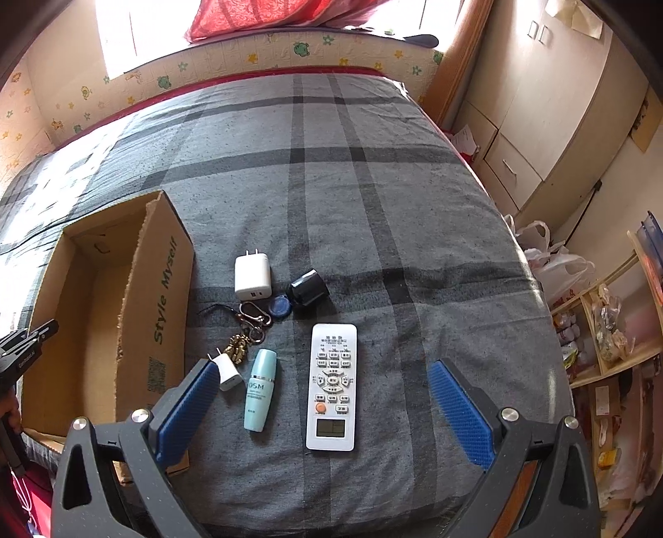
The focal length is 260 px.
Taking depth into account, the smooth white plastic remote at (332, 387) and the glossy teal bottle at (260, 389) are 71 mm apart.
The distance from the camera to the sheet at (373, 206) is 374 mm.
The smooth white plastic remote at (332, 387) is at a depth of 240 mm.
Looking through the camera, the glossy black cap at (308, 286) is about 275 mm away.
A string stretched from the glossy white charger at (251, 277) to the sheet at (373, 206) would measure 212 mm.
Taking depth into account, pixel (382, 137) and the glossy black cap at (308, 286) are 416 mm apart.
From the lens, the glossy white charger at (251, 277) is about 291 mm away.
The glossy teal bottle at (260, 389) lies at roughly 231 mm from the camera.
